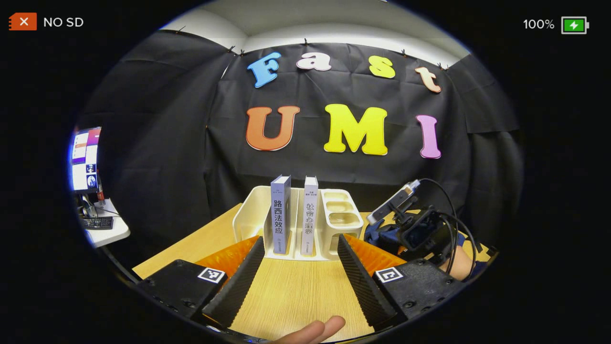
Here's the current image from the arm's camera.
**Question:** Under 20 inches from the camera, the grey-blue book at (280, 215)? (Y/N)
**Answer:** Y.

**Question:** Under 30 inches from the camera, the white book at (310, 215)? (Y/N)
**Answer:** Y.

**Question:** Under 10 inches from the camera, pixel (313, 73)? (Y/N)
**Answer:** N.

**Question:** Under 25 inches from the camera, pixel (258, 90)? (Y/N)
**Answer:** N.

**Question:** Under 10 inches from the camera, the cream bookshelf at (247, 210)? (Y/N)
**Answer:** N.

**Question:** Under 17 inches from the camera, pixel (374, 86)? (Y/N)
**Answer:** N.

